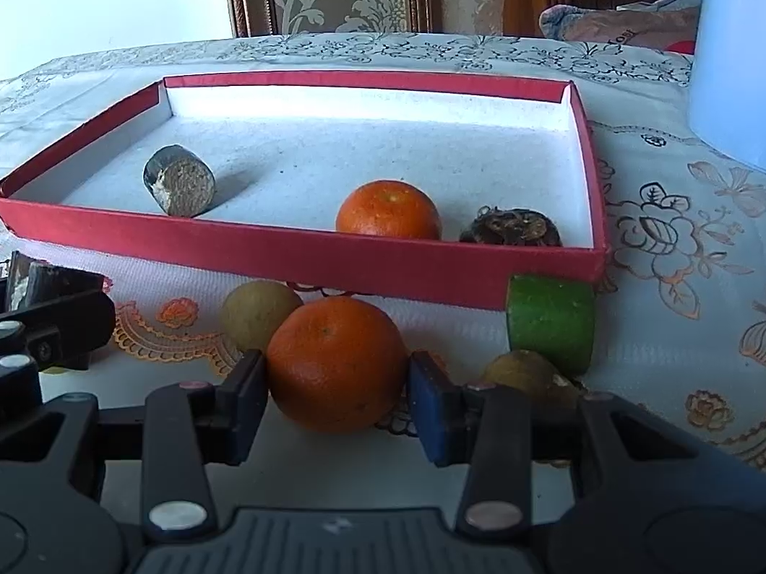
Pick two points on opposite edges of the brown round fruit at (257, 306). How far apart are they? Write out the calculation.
Actual size ≈ 2.8 cm
Opposite edges: (230, 342), (277, 281)
Apparent size = √((277 - 230)² + (342 - 281)²) = 77 px
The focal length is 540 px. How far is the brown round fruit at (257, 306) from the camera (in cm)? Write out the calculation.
Distance = focal length × actual size / apparent size = 540 × 2.8 / 77 = 19.6 cm
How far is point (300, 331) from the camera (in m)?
0.140
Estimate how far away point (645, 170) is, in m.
0.286
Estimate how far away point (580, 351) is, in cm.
15.7
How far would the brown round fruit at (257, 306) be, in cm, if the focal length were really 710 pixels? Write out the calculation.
Distance = focal length × actual size / apparent size = 710 × 2.8 / 77 = 25.8 cm
